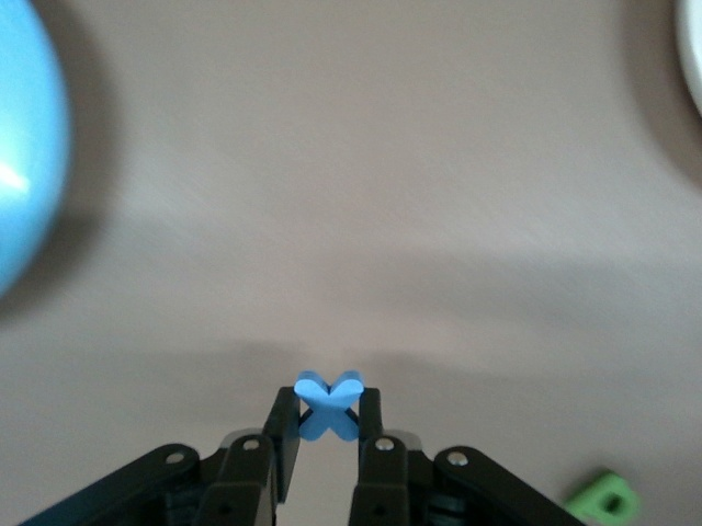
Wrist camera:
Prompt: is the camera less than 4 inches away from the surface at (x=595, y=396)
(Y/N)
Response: N

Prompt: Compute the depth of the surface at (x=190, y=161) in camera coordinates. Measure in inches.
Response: 8.1 inches

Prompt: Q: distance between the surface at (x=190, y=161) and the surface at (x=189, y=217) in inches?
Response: 1.1 inches

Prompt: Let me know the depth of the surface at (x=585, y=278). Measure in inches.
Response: 8.5 inches

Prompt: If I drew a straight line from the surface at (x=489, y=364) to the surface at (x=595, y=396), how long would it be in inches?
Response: 2.3 inches

